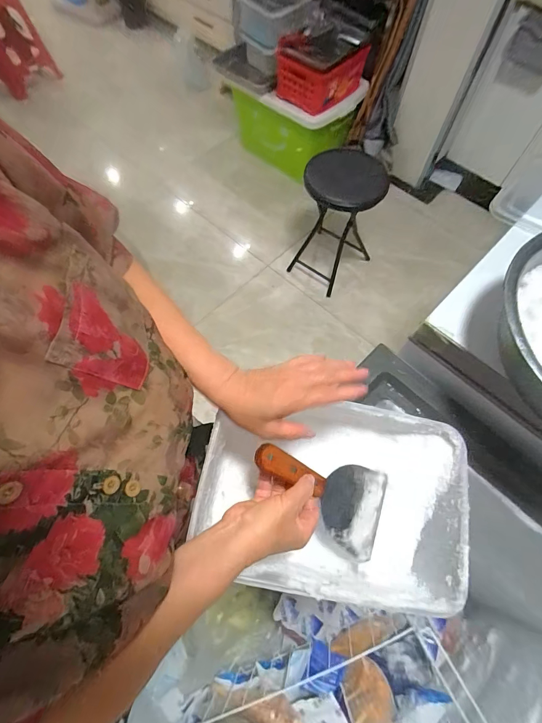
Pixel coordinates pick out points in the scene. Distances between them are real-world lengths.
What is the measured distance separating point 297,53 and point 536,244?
1457 millimetres

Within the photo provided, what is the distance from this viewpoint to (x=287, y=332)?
140.9 cm

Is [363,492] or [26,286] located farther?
[363,492]

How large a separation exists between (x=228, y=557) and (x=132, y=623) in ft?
0.30

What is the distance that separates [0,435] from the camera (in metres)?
0.19

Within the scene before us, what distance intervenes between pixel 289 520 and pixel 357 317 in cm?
133.7

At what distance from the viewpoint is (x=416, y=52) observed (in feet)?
4.07

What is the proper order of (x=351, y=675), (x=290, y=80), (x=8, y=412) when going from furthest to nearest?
(x=290, y=80) → (x=351, y=675) → (x=8, y=412)

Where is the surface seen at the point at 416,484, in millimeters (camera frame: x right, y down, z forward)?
(197, 166, 476)

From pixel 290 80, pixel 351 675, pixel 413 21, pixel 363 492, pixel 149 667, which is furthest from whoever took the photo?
pixel 290 80

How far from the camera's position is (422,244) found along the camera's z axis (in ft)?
5.28

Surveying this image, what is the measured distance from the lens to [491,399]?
20.60 inches

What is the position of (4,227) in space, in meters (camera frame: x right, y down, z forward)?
(-0.147, -0.074, 0.194)

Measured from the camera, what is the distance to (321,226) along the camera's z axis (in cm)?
155.2

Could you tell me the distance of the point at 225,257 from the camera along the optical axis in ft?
5.45

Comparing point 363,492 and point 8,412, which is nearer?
point 8,412

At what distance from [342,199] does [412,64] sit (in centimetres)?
69.6

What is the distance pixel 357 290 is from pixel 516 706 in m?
1.30

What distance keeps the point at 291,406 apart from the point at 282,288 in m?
1.22

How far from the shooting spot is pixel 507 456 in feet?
1.75

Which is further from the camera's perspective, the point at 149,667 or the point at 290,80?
the point at 290,80

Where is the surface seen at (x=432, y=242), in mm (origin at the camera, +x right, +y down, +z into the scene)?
(733, -537, 1594)

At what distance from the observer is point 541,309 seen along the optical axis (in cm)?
45.5
